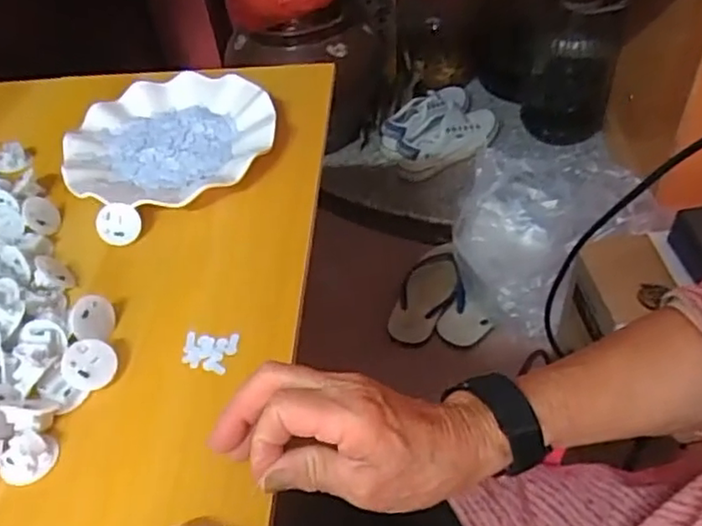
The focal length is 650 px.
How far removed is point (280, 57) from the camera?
3.736 ft

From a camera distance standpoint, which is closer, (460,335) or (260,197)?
(260,197)

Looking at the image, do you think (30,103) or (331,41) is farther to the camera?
(331,41)

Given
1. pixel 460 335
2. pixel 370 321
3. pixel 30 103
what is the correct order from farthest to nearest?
pixel 370 321
pixel 460 335
pixel 30 103

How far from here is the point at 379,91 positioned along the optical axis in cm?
129.2

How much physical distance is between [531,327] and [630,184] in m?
0.279

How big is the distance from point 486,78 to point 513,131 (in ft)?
0.560

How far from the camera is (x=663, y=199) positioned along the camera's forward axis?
1033mm

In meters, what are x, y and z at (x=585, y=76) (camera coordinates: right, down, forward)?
(0.433, -0.345, 1.198)

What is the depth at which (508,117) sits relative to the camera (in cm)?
136.9

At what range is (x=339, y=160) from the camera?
1320mm

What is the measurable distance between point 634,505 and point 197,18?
1188 millimetres

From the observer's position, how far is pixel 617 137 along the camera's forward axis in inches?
47.16

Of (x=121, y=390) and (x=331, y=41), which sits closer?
(x=121, y=390)

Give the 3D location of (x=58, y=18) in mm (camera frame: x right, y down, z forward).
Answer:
(-562, -469, 1243)

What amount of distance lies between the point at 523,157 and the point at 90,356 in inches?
33.09

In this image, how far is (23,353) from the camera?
1.360 feet

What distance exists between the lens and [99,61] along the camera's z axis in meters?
1.358

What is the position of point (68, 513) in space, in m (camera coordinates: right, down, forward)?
(-0.165, 0.146, 0.378)

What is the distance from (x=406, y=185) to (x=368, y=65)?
238mm

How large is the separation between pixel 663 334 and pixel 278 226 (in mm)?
331

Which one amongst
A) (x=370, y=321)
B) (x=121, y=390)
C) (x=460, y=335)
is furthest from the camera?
(x=370, y=321)

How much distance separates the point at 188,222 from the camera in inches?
21.20
